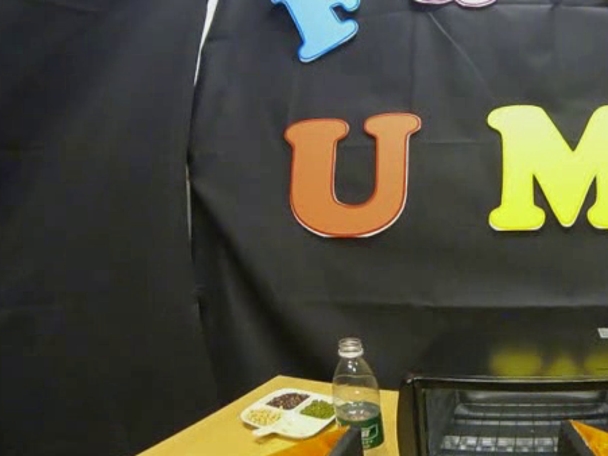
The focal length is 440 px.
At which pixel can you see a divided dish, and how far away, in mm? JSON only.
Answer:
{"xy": [287, 412], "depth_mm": 659}

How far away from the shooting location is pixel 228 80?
101.8 centimetres

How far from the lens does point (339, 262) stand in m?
0.899

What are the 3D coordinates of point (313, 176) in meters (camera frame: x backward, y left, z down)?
(-0.932, -0.017, -0.126)

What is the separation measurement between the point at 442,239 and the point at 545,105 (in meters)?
0.370

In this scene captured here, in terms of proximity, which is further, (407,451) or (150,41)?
(150,41)

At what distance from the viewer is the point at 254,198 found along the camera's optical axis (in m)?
0.975

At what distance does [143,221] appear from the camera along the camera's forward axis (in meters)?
0.912

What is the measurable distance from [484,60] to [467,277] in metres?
0.513

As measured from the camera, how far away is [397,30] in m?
0.863

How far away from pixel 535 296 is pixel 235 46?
0.975m

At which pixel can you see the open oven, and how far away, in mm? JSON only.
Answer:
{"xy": [543, 406], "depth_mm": 501}

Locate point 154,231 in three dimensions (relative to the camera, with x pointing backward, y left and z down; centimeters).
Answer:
(-93.1, 34.2, 0.5)

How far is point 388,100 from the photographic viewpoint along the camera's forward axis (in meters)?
0.866

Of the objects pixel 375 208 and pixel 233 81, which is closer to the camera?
pixel 375 208

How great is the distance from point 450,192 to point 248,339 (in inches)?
23.64

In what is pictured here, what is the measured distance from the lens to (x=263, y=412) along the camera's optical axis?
665mm

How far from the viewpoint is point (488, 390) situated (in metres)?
0.353

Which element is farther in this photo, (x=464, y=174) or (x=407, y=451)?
(x=464, y=174)

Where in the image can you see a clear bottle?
[352, 400]
